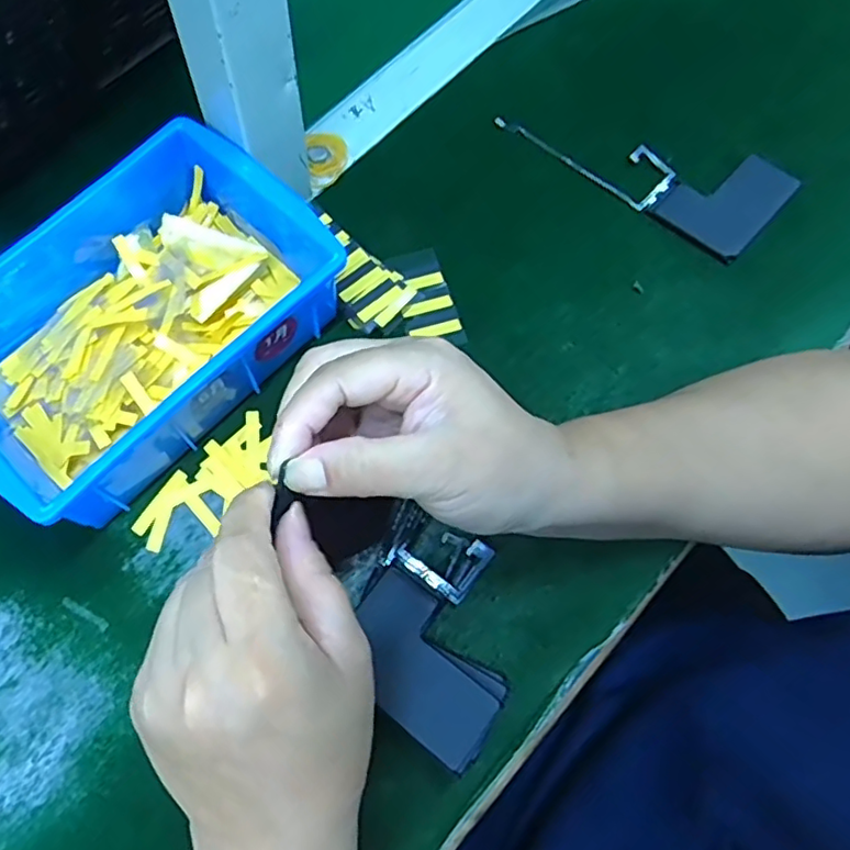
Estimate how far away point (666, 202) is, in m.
0.41
